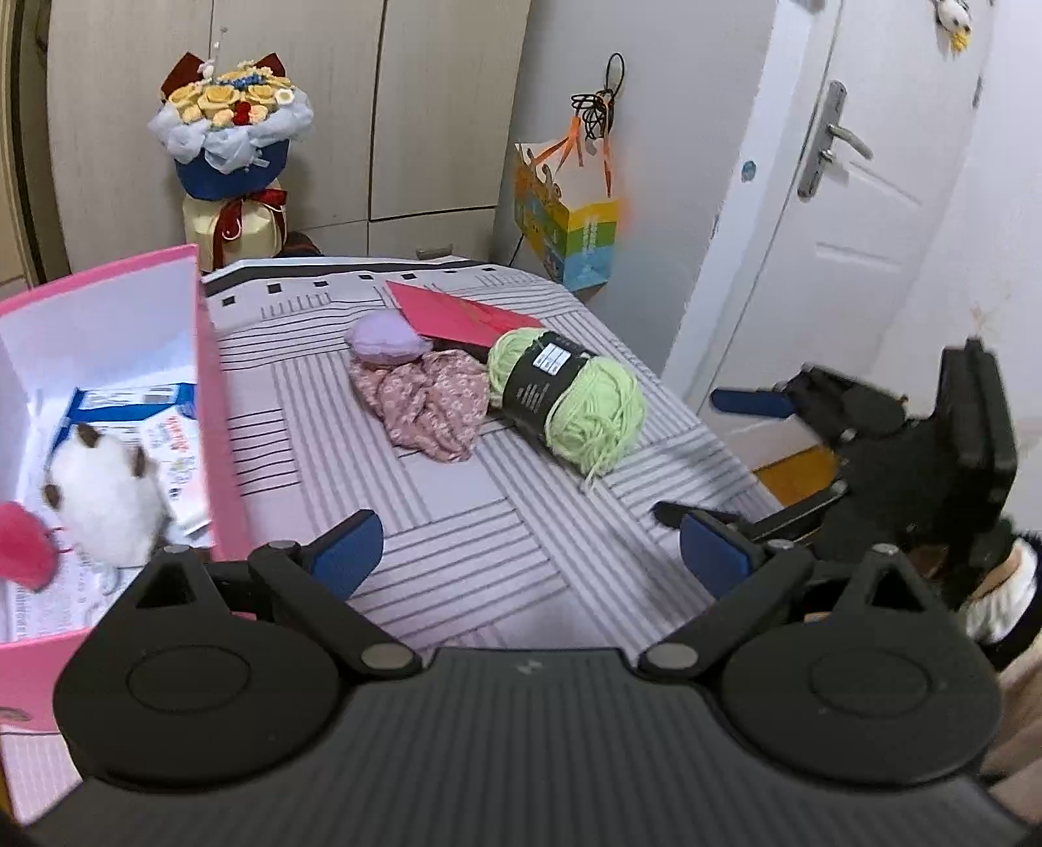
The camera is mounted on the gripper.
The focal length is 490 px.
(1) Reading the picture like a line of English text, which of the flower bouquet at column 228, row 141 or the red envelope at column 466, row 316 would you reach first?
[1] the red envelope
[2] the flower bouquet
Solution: 2
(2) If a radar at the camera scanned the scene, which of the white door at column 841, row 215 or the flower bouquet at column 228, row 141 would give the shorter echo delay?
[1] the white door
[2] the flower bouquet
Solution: 2
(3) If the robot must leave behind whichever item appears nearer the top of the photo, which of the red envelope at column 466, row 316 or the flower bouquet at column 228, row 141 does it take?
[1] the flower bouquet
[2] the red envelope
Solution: 2
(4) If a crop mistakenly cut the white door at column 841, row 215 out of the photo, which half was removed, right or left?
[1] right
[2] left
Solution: 1
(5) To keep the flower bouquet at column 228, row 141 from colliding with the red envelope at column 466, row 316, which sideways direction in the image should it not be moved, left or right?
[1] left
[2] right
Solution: 2
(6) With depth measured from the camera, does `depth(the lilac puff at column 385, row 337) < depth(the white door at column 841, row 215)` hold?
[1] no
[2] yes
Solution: 2
